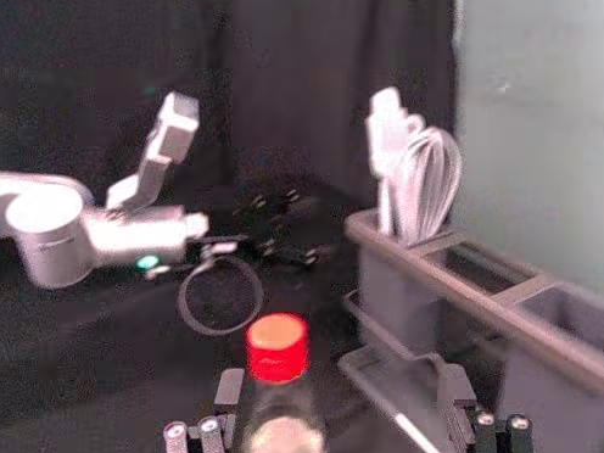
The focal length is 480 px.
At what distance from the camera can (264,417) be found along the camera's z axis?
0.824 feet

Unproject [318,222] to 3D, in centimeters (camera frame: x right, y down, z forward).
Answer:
(2.7, -0.8, 79.6)

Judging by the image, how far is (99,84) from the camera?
0.777 m

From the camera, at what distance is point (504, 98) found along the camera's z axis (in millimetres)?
883

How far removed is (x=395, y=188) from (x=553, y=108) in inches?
23.10

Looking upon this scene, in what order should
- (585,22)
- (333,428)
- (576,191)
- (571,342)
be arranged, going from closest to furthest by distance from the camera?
1. (571,342)
2. (333,428)
3. (585,22)
4. (576,191)

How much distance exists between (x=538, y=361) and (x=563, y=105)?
26.05 inches

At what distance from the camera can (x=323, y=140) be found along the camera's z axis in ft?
3.248

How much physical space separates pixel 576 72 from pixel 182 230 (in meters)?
0.680

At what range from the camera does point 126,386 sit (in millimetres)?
468

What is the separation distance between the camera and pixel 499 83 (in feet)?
2.894

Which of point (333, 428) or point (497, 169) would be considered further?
point (497, 169)

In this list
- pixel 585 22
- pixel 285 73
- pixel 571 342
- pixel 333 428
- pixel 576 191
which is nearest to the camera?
pixel 571 342

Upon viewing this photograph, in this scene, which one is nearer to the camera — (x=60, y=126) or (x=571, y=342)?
(x=571, y=342)

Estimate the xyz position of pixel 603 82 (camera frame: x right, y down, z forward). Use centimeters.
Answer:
(47.0, -22.5, 72.6)

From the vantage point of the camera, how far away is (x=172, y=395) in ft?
1.497

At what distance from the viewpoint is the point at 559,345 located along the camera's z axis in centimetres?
25.1

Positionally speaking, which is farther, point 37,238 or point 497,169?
point 497,169

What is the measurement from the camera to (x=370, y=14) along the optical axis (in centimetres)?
90.0

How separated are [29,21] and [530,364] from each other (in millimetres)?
794

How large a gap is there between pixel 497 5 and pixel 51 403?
2.972 ft

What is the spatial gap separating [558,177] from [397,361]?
1.976 ft

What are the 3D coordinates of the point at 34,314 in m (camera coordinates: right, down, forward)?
(-0.319, 0.105, 0.578)
